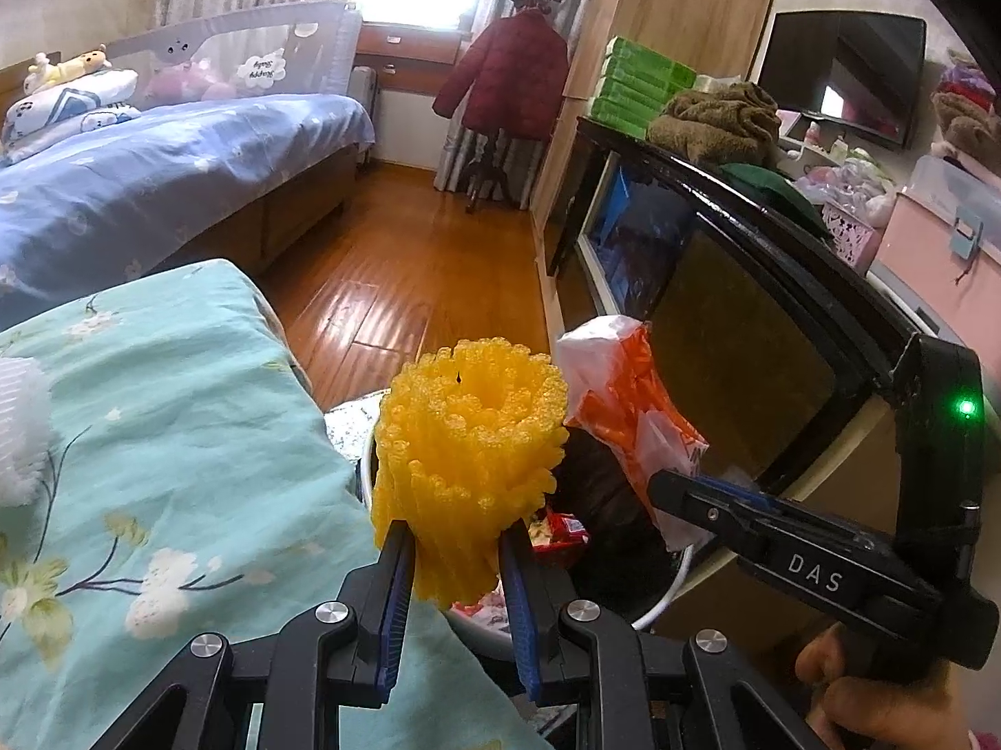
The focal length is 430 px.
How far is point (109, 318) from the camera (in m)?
0.211
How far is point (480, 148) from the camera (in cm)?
196.0
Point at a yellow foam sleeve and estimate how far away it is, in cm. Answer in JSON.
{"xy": [471, 435], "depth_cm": 9.8}
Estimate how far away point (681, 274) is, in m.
0.525
